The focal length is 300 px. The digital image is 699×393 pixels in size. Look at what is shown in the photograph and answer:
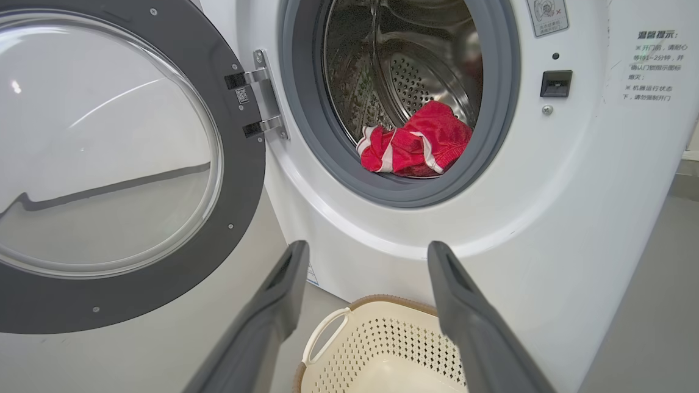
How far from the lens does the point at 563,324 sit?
336 mm

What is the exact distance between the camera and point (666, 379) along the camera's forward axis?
417 mm

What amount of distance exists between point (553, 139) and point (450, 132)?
0.564 ft

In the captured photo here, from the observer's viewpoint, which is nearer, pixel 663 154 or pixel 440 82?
pixel 663 154

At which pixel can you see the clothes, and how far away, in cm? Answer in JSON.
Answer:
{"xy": [417, 143], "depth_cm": 45.4}

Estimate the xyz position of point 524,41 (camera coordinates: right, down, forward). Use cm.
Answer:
(15.1, -13.5, 25.2)

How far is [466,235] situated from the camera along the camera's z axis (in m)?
0.383

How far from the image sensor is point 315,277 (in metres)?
0.686

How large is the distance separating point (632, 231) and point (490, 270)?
153mm

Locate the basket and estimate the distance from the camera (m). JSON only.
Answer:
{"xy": [383, 348], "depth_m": 0.535}

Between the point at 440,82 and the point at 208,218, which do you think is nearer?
the point at 208,218

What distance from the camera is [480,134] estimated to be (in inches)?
12.25

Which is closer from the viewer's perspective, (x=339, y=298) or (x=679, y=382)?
(x=679, y=382)

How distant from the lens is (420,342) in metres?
0.501

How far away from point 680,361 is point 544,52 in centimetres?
56.9

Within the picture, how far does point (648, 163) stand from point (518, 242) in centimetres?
13.8

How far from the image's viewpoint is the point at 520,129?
28.7 cm

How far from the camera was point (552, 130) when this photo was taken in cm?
26.8

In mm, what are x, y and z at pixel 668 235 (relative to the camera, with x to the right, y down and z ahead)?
(761, 93, 660)
